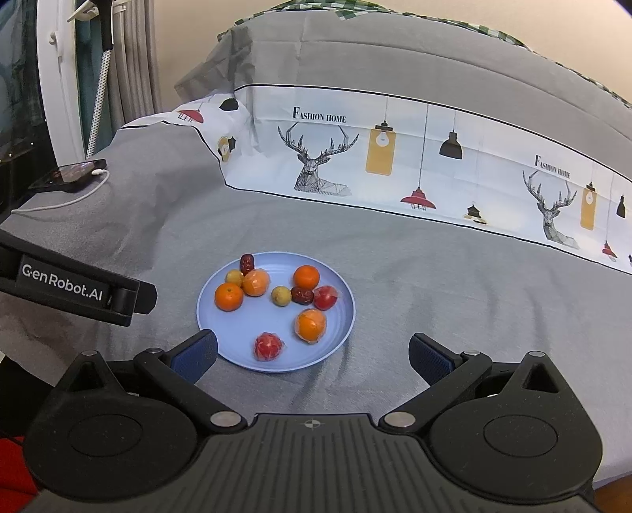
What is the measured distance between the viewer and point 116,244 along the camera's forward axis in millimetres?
354

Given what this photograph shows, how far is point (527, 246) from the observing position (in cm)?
52.3

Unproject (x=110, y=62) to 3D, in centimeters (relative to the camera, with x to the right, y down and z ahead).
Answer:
(-58.3, -58.1, 54.0)

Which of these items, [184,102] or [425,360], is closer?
[425,360]

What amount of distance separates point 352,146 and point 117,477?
2.322ft

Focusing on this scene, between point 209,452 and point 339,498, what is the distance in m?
0.026

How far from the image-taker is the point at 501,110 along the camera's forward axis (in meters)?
0.535

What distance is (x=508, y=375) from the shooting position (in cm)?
7.5

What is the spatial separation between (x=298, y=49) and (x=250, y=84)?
0.150 metres

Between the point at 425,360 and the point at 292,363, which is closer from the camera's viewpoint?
the point at 425,360

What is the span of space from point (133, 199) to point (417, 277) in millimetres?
454

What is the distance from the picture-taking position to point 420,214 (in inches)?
23.14

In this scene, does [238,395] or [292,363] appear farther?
[292,363]

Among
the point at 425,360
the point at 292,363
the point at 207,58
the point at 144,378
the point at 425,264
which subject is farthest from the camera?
the point at 207,58

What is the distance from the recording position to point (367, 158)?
65.1cm

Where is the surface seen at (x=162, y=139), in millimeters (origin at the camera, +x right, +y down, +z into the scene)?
(-280, -231, 461)

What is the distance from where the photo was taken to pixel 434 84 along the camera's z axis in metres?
0.555

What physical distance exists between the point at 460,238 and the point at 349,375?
0.373 meters

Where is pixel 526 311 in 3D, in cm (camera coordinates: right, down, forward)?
(34.7, 7.7, 38.7)

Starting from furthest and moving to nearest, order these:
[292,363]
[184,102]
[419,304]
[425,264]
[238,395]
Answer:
[184,102] > [425,264] > [419,304] > [292,363] > [238,395]

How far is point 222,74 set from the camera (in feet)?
2.325

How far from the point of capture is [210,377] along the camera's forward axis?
0.976 feet

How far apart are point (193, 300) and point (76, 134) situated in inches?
37.56
